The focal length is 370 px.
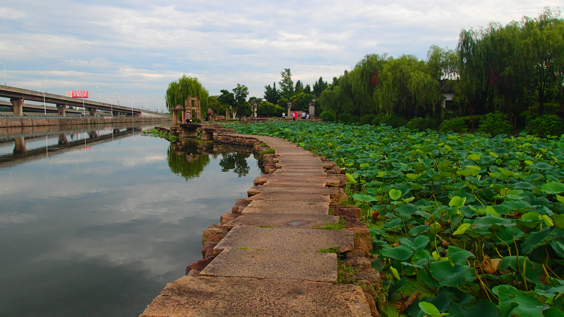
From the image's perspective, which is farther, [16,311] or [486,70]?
[486,70]

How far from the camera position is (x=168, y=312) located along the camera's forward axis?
178 centimetres

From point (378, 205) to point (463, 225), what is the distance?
1497 millimetres

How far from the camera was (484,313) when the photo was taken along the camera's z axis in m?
1.73

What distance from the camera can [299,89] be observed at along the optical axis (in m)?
65.4

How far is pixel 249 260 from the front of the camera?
2.42 meters

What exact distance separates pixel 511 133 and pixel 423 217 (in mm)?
11954

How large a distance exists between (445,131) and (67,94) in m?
83.3

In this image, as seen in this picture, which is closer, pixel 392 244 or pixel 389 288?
pixel 389 288

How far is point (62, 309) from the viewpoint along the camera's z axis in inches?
114

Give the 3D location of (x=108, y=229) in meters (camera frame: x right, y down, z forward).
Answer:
(-2.24, 0.92, 4.77)

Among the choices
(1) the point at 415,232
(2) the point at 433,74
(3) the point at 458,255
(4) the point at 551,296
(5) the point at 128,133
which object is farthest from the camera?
(5) the point at 128,133

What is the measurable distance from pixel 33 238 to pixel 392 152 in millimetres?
5963

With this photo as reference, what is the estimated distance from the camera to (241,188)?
24.4 ft

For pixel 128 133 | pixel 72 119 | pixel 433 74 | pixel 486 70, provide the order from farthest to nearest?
1. pixel 72 119
2. pixel 128 133
3. pixel 433 74
4. pixel 486 70

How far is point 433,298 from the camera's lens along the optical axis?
79.7 inches

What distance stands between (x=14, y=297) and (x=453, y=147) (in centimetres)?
749

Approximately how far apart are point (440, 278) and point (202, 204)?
4.66 metres

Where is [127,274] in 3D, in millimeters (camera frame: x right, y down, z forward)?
(-1462, 1103, 3510)

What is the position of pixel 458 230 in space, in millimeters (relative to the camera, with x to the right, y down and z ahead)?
(1065, 432, 2225)

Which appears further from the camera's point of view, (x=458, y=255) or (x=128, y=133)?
(x=128, y=133)

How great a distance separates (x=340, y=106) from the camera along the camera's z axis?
28078mm

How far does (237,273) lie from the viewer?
222 cm
